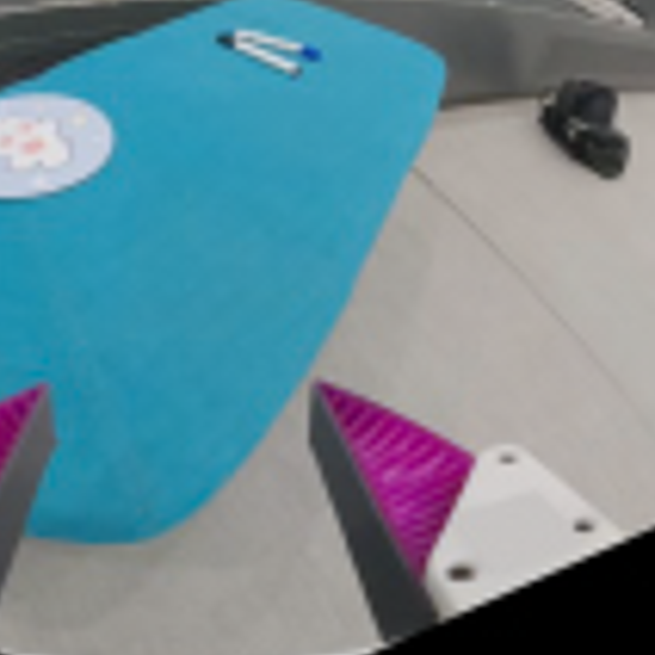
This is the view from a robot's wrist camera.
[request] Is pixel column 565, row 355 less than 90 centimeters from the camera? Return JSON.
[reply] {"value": false}
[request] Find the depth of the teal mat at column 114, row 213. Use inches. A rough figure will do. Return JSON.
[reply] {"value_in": 18}
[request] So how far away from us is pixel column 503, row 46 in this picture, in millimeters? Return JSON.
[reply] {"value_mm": 1639}
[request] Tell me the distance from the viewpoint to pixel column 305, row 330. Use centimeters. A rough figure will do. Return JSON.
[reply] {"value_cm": 45}
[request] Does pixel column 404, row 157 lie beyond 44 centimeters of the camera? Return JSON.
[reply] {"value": true}
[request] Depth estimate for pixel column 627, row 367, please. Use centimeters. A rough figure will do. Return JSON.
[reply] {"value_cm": 119}
